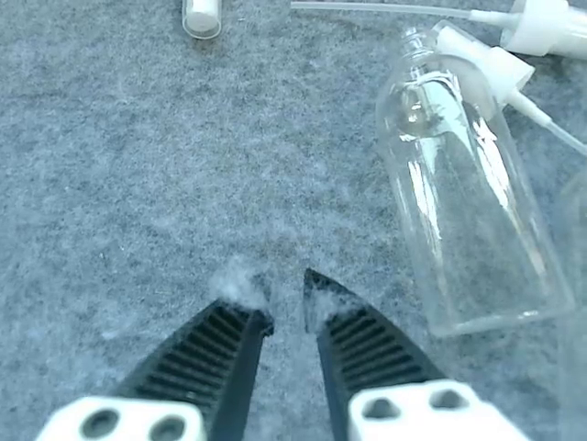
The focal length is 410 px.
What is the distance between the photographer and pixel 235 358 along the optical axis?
9.5 centimetres

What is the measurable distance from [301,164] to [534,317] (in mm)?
102

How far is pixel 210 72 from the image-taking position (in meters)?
0.19

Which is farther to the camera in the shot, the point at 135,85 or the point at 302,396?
the point at 135,85

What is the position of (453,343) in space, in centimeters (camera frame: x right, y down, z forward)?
(5.6, 4.3, 14.6)

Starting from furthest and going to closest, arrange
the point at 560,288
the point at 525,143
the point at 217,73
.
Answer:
the point at 217,73 → the point at 525,143 → the point at 560,288

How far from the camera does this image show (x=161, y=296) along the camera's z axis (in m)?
0.16

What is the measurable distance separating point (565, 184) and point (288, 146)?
0.11m

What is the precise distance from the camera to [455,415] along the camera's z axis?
0.07 metres

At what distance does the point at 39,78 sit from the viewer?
0.20 meters

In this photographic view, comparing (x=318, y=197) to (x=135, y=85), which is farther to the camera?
(x=135, y=85)

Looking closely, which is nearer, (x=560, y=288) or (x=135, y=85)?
(x=560, y=288)

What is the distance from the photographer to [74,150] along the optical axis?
187mm

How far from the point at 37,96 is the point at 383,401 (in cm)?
20.8

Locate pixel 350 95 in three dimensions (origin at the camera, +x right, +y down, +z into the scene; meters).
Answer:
(0.025, -0.055, 0.182)

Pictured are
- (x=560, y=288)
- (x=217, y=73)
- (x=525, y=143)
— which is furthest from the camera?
(x=217, y=73)

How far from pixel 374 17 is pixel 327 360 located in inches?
6.38

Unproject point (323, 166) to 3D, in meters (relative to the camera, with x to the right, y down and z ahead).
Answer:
(0.013, -0.022, 0.172)

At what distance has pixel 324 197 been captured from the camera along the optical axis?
6.61 inches

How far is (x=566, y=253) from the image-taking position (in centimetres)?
15.2

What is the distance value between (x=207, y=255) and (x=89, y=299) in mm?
49

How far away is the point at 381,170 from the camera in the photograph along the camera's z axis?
16.9 cm

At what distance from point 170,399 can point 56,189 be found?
13.7cm
